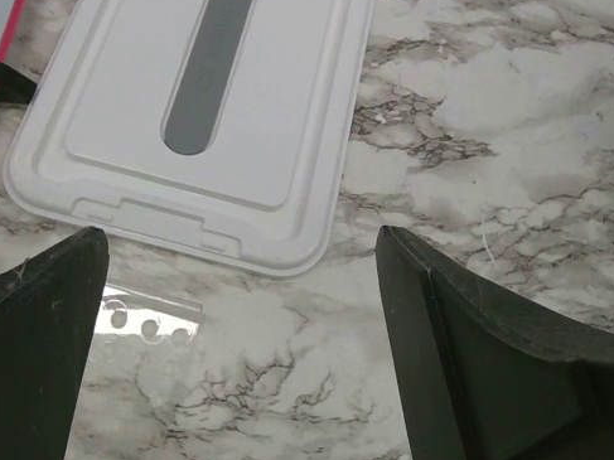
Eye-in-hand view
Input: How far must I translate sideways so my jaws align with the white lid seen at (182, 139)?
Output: 51 millimetres left, more or less.
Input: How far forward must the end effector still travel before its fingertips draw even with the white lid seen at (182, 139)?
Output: 170 millimetres or so.
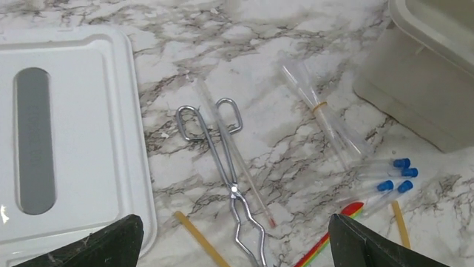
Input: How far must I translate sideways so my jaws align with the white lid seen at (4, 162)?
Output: 241 millimetres left, more or less.
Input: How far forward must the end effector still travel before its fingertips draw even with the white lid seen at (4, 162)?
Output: 140 millimetres or so.
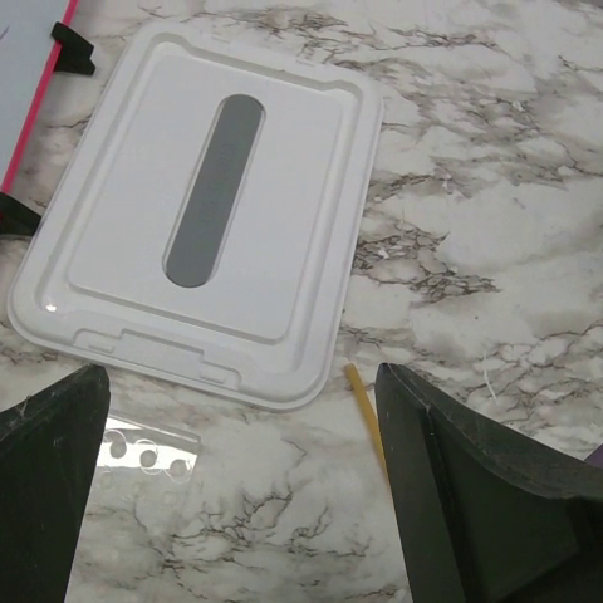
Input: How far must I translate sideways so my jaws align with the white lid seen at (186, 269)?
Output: 49 millimetres left, more or less.
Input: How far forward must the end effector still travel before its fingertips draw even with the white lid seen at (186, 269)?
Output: 175 millimetres or so.
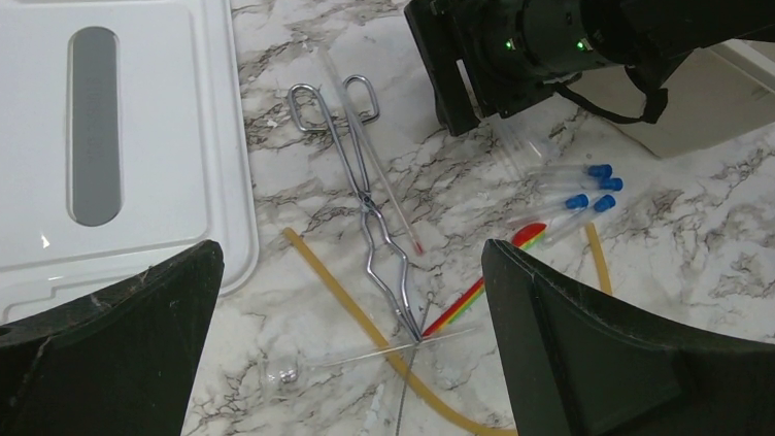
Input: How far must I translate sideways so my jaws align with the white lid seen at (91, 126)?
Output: 207 millimetres left, more or less.
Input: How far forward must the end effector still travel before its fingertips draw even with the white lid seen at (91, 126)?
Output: 175 millimetres or so.
